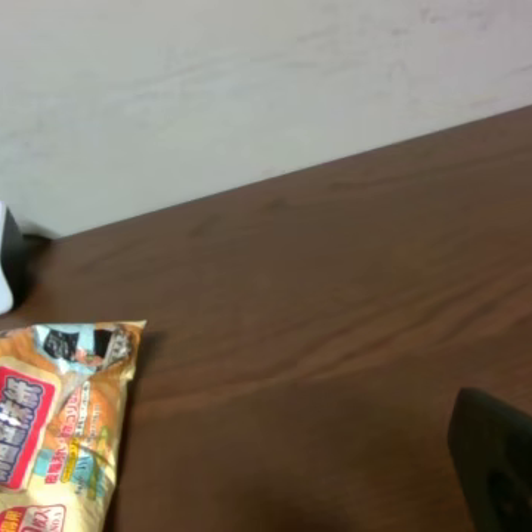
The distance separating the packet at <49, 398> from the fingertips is 244 mm.
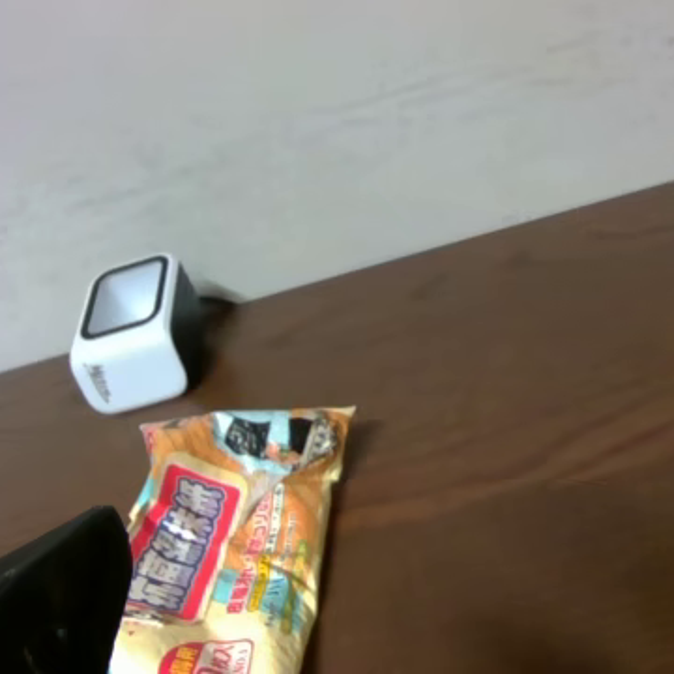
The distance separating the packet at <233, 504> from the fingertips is 245 mm.
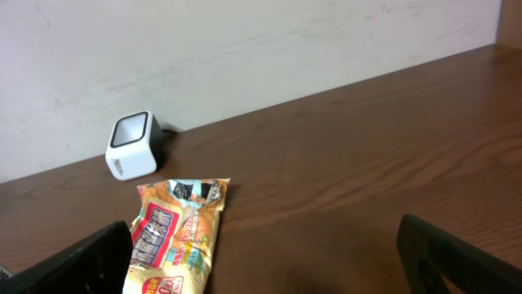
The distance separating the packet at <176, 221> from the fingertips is 244 mm.
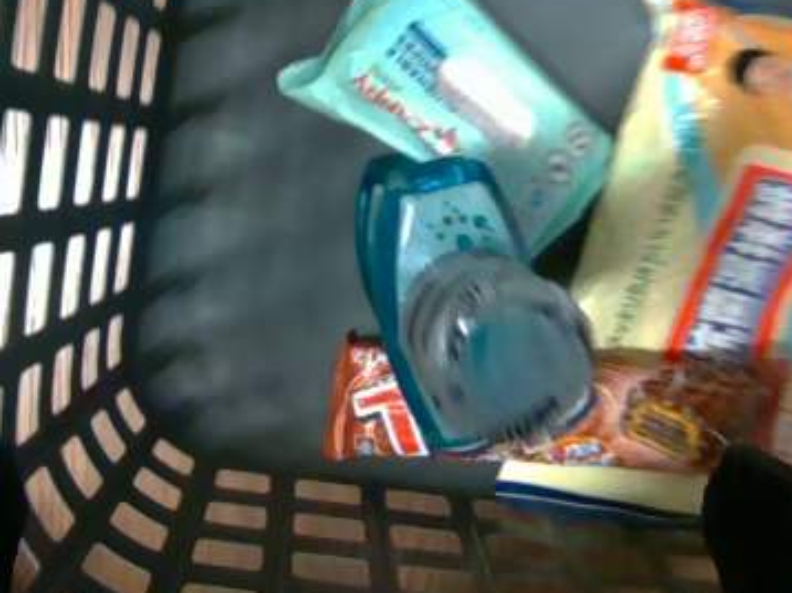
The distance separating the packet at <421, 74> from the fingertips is 190 mm.
